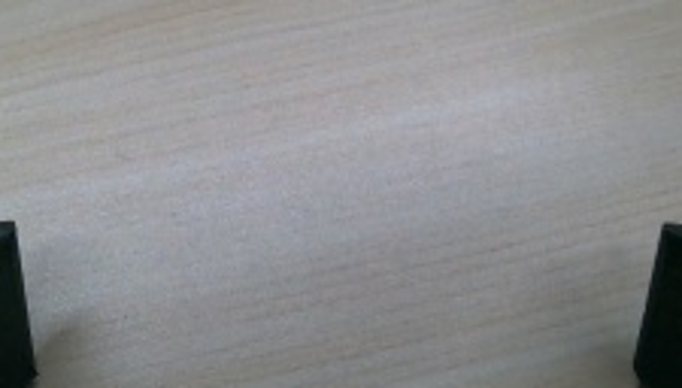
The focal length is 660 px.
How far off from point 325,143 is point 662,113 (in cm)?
7.5

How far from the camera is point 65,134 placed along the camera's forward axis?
135 mm

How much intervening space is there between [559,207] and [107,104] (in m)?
0.10

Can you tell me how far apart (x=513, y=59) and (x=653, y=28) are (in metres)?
0.04

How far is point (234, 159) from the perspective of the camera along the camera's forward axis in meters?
0.14

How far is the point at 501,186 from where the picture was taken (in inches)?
5.45

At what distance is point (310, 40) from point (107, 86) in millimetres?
47

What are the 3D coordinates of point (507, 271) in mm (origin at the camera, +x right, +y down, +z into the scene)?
(31, 15, 129)

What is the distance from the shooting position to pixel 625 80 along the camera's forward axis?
6.13 inches

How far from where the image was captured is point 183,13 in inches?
6.01

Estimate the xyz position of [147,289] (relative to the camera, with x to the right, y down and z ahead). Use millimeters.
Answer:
(-37, 18, 121)

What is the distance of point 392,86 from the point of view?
0.15 m

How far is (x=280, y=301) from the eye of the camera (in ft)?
0.40

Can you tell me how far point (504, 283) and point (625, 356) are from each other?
25 mm

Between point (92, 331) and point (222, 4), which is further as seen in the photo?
point (222, 4)

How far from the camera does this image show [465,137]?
144mm

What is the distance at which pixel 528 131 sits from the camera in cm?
14.6

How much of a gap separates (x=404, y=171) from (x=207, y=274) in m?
0.05

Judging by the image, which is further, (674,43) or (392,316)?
(674,43)

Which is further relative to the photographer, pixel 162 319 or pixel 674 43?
pixel 674 43

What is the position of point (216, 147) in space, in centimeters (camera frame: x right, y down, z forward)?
(-2.6, -1.0, 13.7)
